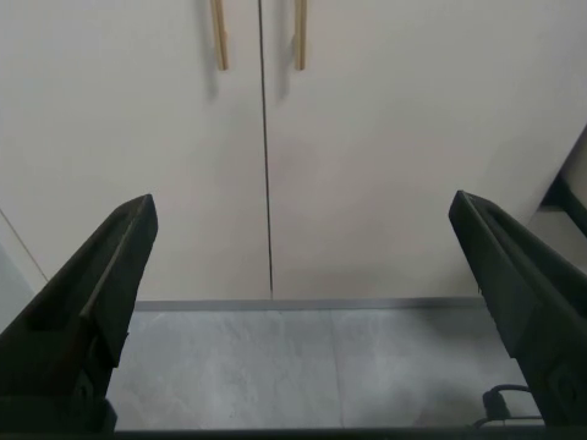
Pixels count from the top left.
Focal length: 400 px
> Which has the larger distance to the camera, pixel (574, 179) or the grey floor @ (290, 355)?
The grey floor @ (290, 355)
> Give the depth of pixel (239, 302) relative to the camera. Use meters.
0.834 meters
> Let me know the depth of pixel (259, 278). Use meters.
0.705 meters
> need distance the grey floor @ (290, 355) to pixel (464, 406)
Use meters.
0.327 meters
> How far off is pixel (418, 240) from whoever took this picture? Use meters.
0.652 meters
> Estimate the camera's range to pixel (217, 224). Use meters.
0.607 meters
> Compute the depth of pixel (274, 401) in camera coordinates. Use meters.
0.720 meters
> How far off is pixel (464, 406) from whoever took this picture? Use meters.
0.723 meters
